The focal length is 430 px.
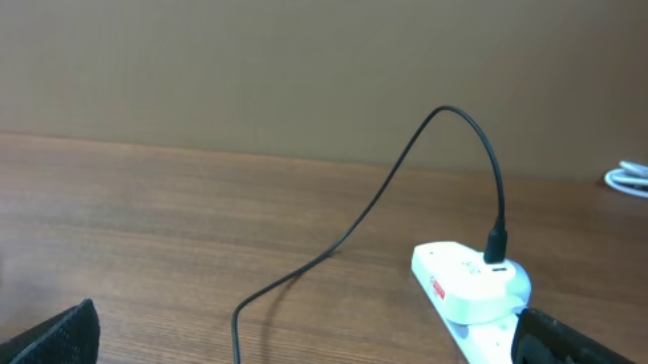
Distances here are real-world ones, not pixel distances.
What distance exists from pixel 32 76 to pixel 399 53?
1.805ft

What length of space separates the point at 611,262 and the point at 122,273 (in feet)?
1.553

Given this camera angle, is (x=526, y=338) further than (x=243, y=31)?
No

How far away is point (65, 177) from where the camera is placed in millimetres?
554

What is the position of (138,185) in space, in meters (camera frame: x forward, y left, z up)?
(0.544, 0.238, -0.004)

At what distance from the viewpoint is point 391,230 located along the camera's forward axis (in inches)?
18.61

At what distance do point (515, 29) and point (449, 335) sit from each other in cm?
37.9

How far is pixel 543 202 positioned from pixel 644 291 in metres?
0.161

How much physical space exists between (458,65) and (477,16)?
6.2 centimetres

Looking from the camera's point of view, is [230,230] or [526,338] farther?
[230,230]

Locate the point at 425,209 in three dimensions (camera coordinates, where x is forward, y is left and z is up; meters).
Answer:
(0.517, -0.120, -0.032)

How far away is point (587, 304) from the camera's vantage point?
0.381m

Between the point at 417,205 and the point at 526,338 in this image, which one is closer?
the point at 526,338

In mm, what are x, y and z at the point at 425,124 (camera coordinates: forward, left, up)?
(579, -135, 77)

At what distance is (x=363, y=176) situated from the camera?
592 millimetres

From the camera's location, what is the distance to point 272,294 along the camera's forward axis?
14.79 inches

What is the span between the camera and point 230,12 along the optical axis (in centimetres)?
55.6

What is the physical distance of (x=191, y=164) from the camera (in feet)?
1.992

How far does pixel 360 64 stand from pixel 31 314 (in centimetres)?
44.9

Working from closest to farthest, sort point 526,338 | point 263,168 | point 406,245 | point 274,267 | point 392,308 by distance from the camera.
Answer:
1. point 526,338
2. point 392,308
3. point 274,267
4. point 406,245
5. point 263,168

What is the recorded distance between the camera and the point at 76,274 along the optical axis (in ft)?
1.269

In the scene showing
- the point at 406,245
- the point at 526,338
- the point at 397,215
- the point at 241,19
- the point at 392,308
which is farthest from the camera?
the point at 241,19

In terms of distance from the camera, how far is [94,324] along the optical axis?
0.094 metres
